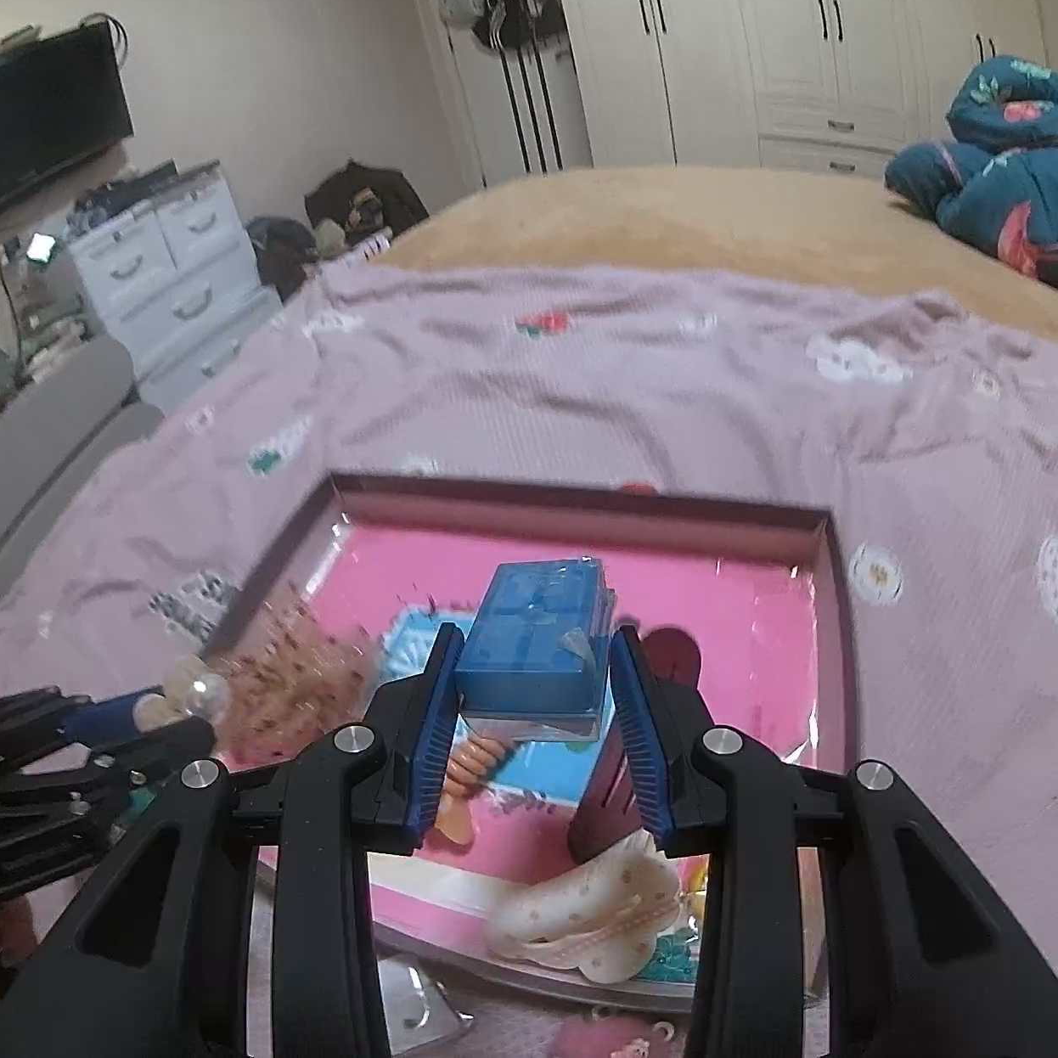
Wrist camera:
Query: Hey, how wide's the blue box? Measure in millimeters. Tell me briefly.
Result: 30 mm
Query: Say the depth of the blue box. Measure in millimeters. Tell me briefly.
Result: Its depth is about 104 mm.
